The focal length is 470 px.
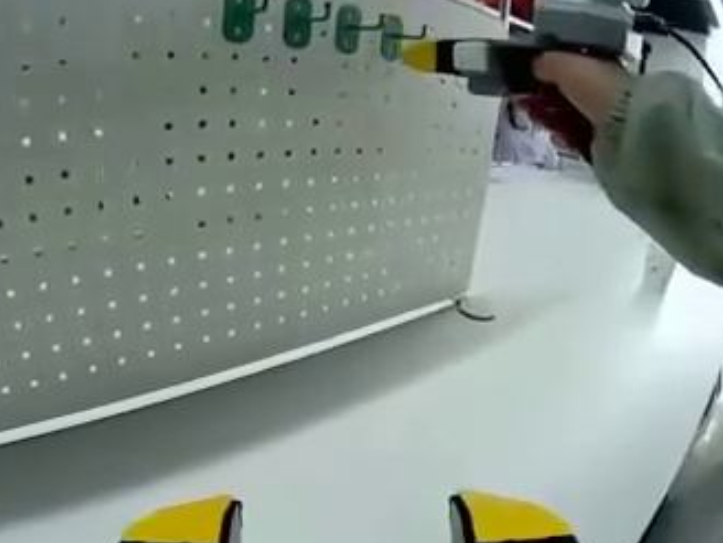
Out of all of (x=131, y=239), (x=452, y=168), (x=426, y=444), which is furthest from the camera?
(x=452, y=168)

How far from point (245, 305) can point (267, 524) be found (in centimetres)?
19.1

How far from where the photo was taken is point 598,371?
48.4 cm

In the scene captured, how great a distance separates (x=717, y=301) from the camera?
2.441 ft

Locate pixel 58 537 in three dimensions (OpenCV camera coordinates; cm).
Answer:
(-19.6, 17.3, 22.0)

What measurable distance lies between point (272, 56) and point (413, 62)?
108 millimetres

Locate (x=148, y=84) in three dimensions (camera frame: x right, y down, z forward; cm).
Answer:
(-14.4, -12.8, 27.7)

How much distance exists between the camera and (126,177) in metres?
0.291

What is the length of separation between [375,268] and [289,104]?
0.201m

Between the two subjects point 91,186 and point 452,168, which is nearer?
point 91,186

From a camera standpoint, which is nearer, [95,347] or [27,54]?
[27,54]

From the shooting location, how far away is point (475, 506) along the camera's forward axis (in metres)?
0.095

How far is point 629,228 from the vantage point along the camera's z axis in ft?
3.944

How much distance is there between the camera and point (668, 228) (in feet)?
0.761

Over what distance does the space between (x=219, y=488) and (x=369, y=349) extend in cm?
23.5

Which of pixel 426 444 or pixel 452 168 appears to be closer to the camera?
pixel 426 444

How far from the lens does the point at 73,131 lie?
0.254 meters

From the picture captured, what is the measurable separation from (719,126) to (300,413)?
0.376 m

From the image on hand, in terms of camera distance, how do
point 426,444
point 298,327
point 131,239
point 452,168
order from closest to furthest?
1. point 131,239
2. point 426,444
3. point 298,327
4. point 452,168

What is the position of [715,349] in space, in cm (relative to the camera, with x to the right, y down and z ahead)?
(53.9, 11.4, 55.2)

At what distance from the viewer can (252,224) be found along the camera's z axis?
374 mm

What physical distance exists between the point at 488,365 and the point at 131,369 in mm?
354

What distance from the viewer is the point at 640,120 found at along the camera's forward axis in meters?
0.223
